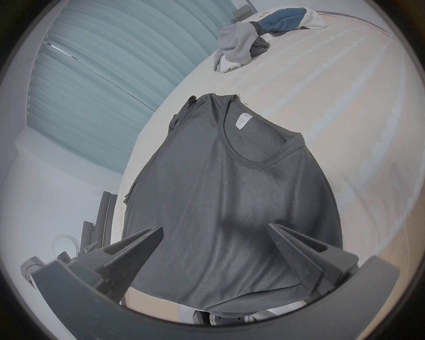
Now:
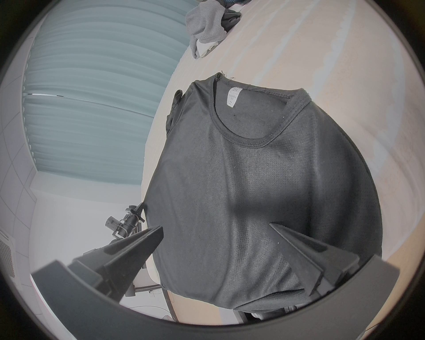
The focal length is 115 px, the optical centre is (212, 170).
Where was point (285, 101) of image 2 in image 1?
[285, 139]
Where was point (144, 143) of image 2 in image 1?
[137, 132]
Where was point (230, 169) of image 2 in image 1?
[226, 181]
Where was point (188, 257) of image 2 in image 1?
[164, 254]
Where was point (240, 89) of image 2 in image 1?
[251, 116]
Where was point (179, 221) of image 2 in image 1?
[162, 218]
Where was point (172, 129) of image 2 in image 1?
[176, 128]
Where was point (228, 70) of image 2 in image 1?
[243, 95]
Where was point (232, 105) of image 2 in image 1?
[239, 128]
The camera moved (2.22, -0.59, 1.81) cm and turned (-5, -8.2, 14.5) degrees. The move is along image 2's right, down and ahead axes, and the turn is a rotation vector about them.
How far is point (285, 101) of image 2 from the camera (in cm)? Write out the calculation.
Match in image 1: (285, 139)
Lens distortion: too large to triangulate
Depth by eye ≈ 9.1 cm
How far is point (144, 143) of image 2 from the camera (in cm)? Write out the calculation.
Match in image 1: (137, 132)
Lens distortion: too large to triangulate
Depth by eye ≈ 163.8 cm
